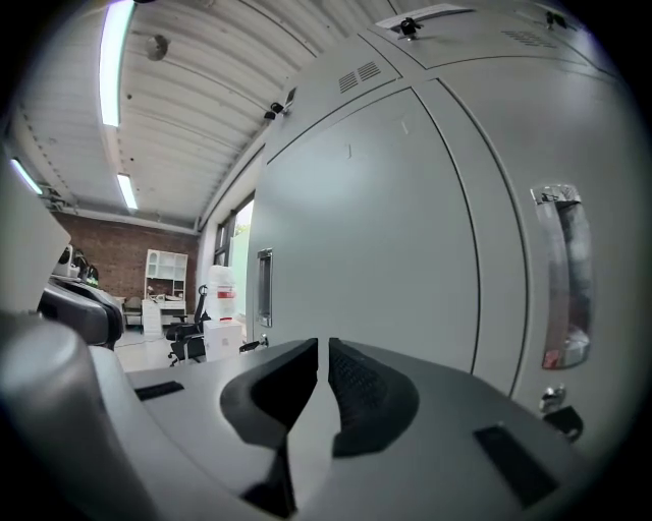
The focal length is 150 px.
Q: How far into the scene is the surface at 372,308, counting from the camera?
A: The surface at 372,308 sits about 102 mm away.
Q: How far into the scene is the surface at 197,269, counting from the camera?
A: The surface at 197,269 sits about 3062 mm away.
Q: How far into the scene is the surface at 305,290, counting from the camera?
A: The surface at 305,290 sits about 147 mm away.
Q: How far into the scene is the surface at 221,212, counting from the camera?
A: The surface at 221,212 sits about 2533 mm away.
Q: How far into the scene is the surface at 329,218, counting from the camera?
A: The surface at 329,218 sits about 138 mm away.
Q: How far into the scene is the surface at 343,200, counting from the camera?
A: The surface at 343,200 sits about 130 mm away.
